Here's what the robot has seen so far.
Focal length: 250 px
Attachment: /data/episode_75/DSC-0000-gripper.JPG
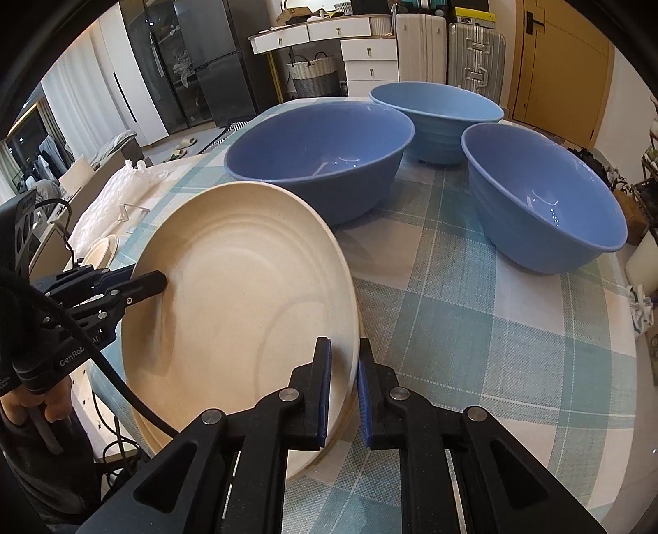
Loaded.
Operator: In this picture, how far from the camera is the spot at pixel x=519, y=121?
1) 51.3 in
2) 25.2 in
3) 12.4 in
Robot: 1
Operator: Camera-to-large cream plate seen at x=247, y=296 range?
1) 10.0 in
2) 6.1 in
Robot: 2
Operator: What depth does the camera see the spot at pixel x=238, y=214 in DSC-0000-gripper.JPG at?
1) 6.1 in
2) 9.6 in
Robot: 1
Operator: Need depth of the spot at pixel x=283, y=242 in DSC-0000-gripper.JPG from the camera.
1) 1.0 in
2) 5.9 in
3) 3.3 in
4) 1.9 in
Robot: 2
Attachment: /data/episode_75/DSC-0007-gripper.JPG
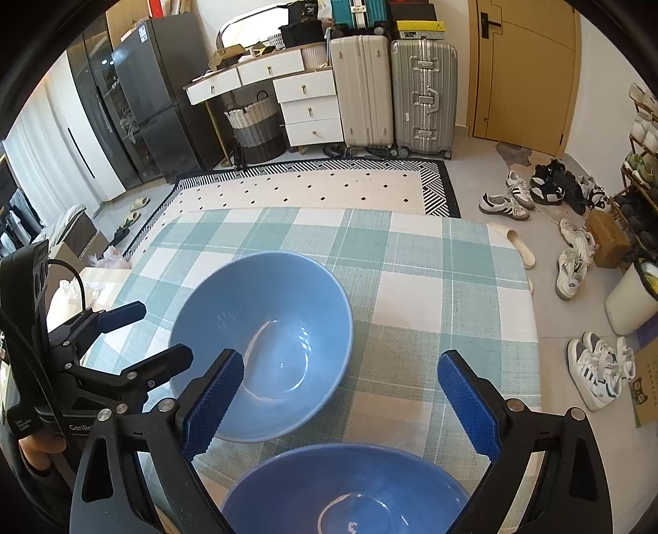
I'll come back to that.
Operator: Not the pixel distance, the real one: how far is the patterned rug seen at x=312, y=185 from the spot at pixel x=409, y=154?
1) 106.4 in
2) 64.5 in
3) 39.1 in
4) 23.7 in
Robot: 4
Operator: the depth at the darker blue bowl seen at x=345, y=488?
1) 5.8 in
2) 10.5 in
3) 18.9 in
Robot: 1
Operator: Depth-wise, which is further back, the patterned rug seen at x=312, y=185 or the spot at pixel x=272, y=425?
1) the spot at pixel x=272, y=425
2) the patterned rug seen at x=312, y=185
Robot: 2
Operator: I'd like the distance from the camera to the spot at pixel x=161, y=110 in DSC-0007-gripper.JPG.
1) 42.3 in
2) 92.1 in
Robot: 1
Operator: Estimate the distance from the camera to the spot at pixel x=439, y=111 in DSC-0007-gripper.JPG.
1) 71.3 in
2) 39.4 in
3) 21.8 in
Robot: 2
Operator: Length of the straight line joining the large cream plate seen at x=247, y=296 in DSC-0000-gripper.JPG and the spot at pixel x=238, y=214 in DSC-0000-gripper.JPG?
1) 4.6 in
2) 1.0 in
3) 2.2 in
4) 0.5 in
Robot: 3
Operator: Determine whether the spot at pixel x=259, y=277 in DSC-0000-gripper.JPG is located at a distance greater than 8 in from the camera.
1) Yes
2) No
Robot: 2
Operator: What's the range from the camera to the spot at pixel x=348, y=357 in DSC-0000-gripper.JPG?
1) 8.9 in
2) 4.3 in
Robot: 2
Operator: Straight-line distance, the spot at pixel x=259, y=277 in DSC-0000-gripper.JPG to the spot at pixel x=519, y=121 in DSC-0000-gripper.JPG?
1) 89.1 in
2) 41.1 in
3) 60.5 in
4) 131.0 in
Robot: 1
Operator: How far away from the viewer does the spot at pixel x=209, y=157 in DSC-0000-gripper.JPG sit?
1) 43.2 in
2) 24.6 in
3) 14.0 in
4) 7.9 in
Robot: 3
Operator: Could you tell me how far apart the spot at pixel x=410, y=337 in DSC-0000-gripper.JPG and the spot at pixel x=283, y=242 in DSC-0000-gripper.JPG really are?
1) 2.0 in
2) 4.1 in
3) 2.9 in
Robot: 2
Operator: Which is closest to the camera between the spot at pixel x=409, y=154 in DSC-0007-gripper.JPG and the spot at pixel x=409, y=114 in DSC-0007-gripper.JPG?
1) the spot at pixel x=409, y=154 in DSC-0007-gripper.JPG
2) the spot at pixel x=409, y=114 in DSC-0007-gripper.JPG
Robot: 2
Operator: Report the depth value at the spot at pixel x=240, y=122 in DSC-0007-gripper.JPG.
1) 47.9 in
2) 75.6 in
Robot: 1
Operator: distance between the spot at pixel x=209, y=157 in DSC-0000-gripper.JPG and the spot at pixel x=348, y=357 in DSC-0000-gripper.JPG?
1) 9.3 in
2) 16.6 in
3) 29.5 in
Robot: 2
